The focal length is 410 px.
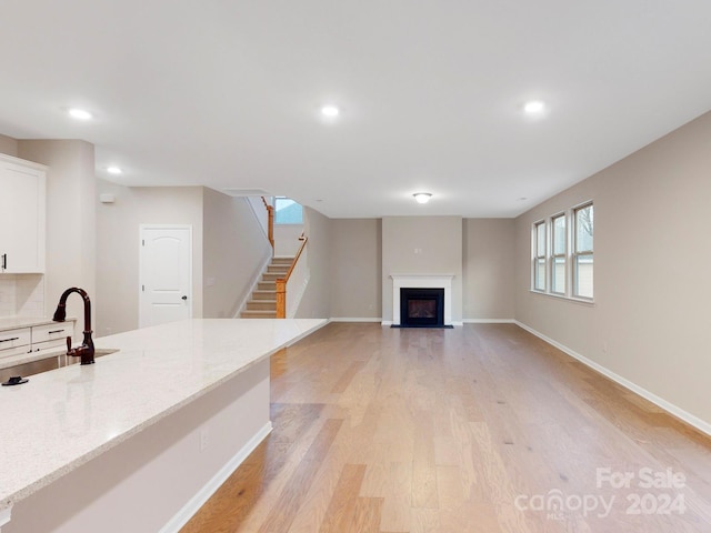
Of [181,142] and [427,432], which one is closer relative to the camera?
[427,432]

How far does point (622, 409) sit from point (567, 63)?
123 inches

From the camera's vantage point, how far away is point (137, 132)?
3.83 metres

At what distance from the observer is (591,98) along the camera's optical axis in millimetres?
2969

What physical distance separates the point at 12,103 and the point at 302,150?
7.89 ft

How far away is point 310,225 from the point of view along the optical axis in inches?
323

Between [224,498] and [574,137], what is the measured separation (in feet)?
13.5

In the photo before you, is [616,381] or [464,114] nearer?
[464,114]

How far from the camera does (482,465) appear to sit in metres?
2.75

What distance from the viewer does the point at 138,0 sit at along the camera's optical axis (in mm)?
1931

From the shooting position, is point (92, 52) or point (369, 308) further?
point (369, 308)

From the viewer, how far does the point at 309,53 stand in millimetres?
2398

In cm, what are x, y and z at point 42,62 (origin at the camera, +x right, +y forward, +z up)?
(-194, 252, 126)

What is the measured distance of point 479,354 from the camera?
20.5 ft

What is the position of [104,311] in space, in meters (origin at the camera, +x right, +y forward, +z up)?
(-3.87, 6.30, -0.70)

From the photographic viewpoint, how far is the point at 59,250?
4062 millimetres

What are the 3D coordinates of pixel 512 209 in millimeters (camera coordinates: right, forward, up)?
(3244, 8406, 1181)

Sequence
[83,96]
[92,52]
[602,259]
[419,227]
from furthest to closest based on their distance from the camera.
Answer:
[419,227]
[602,259]
[83,96]
[92,52]

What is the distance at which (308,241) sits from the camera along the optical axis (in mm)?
8055

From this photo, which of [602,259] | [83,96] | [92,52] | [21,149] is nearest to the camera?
[92,52]

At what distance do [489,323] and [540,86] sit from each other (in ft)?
24.7

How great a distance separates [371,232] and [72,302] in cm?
692

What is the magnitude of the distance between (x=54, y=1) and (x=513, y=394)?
15.3 ft
